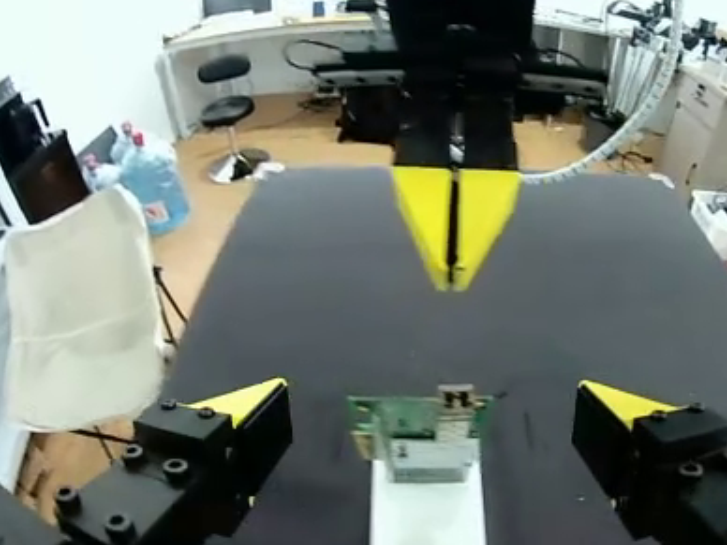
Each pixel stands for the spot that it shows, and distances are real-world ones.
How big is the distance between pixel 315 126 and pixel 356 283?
2.334 m

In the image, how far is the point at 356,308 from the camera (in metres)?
0.407

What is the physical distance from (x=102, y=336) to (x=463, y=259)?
113.7 centimetres

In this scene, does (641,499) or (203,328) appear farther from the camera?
(203,328)

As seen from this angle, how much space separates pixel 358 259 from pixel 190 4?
2983 millimetres

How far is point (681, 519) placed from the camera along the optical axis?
0.044 metres

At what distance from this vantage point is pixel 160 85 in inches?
87.85

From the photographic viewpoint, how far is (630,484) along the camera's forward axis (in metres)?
0.065

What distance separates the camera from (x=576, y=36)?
201.6 cm

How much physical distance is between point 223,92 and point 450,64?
2.907 metres

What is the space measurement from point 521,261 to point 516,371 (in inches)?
5.85

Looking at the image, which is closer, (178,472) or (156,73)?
(178,472)

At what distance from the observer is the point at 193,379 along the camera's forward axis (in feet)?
1.175

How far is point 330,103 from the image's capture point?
9.132 ft

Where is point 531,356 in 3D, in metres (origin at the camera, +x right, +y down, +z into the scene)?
(0.154, 0.082, 0.340)

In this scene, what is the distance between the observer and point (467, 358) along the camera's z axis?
1.147 ft

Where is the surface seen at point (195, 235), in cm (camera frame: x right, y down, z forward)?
(-82.1, -16.6, 179.2)

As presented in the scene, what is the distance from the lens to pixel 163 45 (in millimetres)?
2045

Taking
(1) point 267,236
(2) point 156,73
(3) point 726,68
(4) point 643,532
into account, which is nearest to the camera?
(4) point 643,532

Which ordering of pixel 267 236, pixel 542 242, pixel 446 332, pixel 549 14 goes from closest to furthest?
1. pixel 446 332
2. pixel 542 242
3. pixel 267 236
4. pixel 549 14

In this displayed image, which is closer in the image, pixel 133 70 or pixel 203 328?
pixel 203 328

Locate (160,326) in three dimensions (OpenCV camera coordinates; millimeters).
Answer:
(-497, 136, 862)

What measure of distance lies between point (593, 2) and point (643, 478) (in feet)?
9.882
